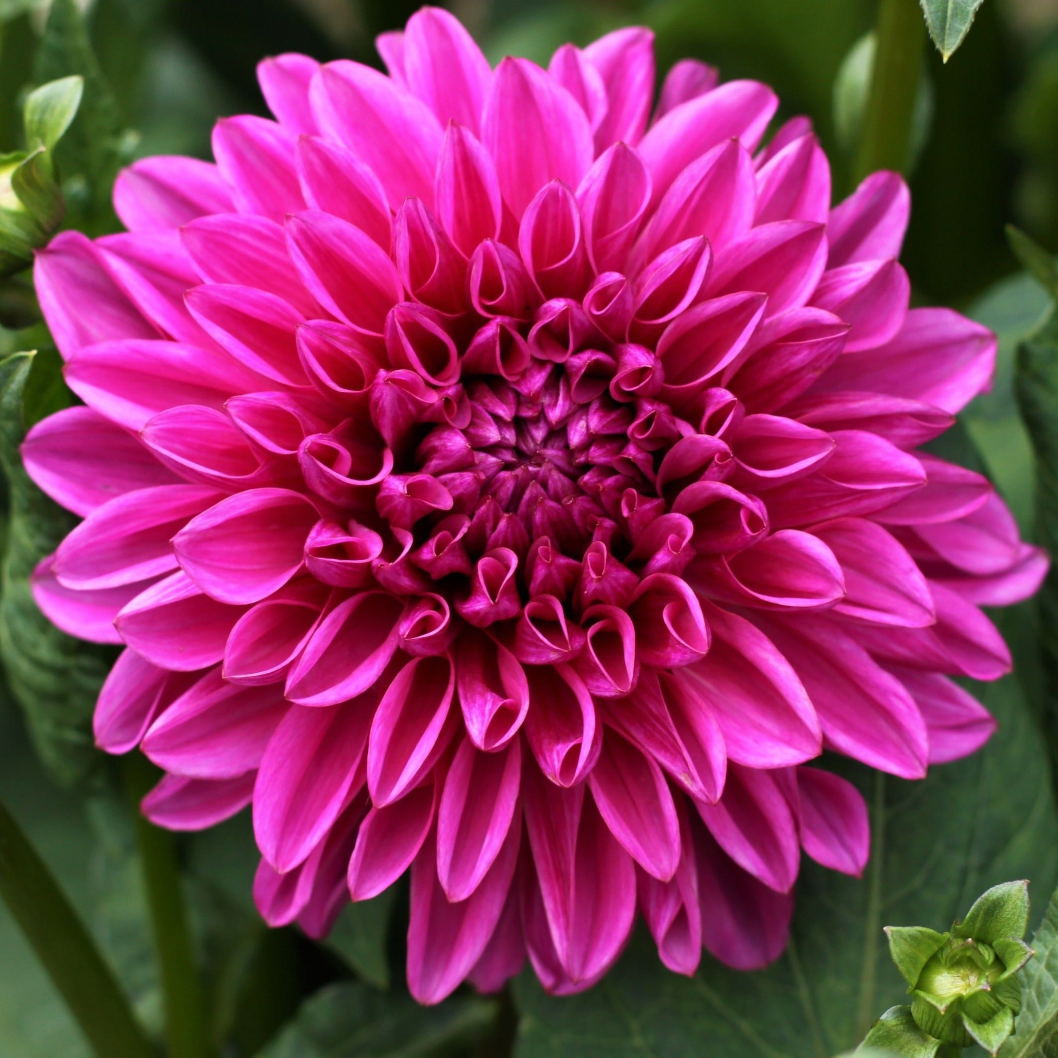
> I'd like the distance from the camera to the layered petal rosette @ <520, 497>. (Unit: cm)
~23.7 centimeters
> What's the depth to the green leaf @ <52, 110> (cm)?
~24.3 centimeters
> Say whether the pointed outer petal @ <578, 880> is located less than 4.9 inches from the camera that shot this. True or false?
false
